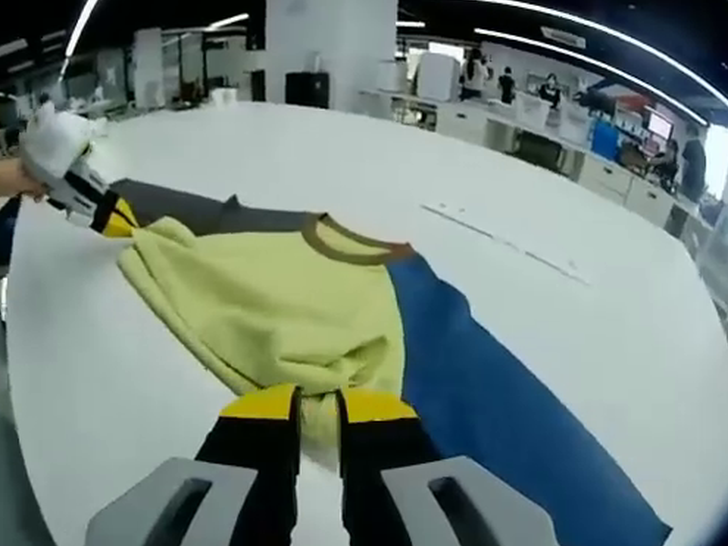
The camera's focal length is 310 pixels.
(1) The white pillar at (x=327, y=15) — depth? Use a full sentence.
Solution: The estimated depth of the white pillar at (x=327, y=15) from the camera is 208.9 cm.
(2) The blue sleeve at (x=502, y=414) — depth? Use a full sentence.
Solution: The estimated depth of the blue sleeve at (x=502, y=414) from the camera is 20.2 cm.
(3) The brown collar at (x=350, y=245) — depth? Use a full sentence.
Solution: The estimated depth of the brown collar at (x=350, y=245) from the camera is 36.0 cm.
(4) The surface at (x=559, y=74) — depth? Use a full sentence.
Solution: The estimated depth of the surface at (x=559, y=74) from the camera is 424.0 cm.
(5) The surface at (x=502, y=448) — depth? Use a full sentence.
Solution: The estimated depth of the surface at (x=502, y=448) from the camera is 17.9 cm.
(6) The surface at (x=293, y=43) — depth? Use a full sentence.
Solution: The estimated depth of the surface at (x=293, y=43) from the camera is 240.3 cm.
